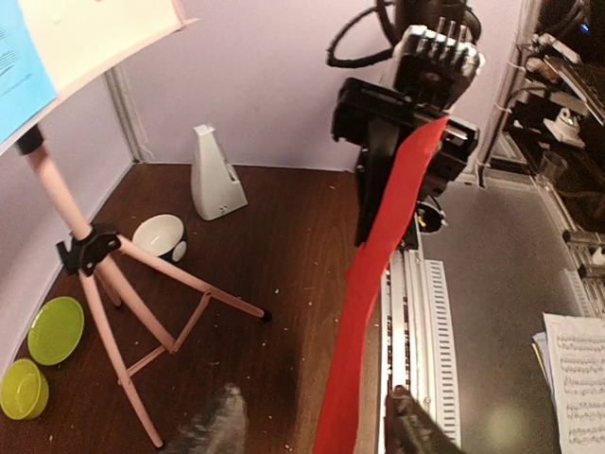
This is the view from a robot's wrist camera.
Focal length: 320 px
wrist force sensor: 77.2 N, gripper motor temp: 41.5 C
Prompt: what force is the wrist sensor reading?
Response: The wrist force sensor reads 77.2 N.

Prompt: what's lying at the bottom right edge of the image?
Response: It's a stack of paper with printed sheet music on top.

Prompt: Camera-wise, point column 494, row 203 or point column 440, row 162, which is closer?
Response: point column 440, row 162

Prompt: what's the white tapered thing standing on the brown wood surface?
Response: a metronome

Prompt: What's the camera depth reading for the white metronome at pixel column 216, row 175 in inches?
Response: 24.5 inches

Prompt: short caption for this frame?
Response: Robot gripper with a long red strip

